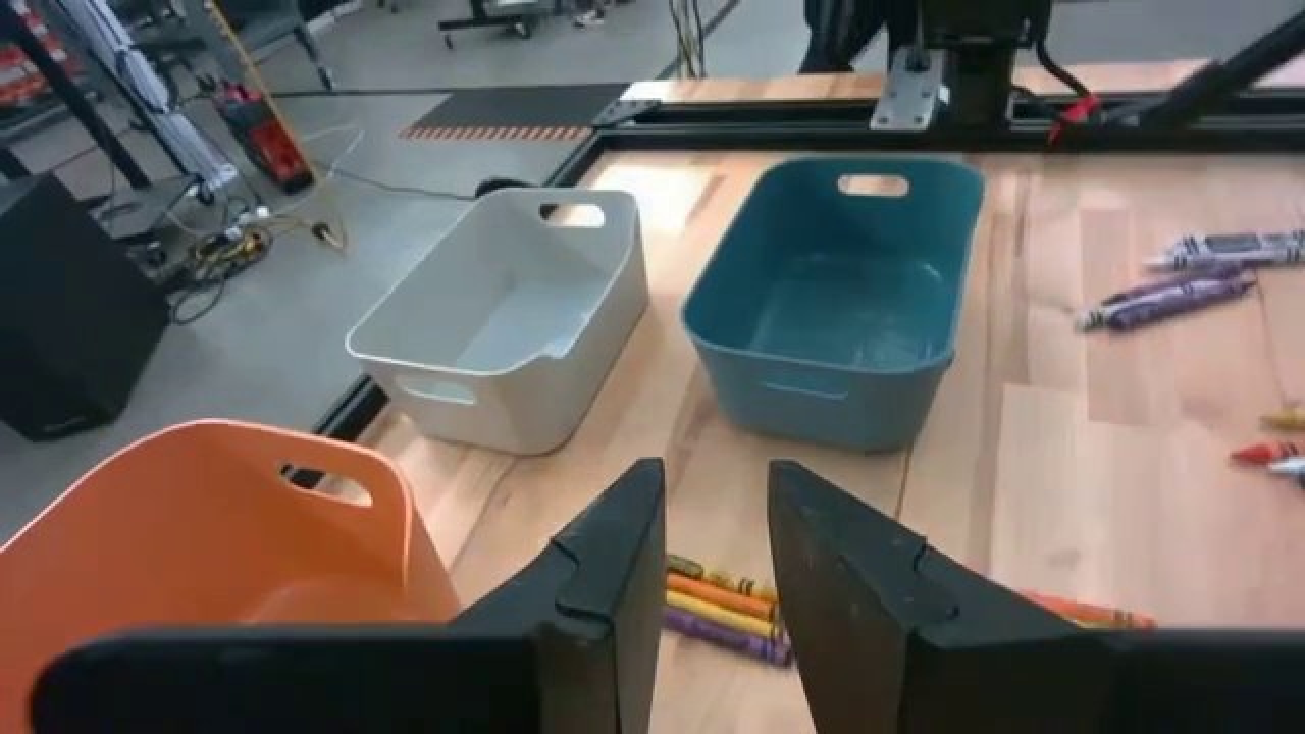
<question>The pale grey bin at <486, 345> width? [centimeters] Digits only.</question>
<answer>21</answer>
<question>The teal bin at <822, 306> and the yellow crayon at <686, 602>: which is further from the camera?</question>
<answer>teal bin</answer>
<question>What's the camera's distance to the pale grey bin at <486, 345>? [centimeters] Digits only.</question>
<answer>51</answer>
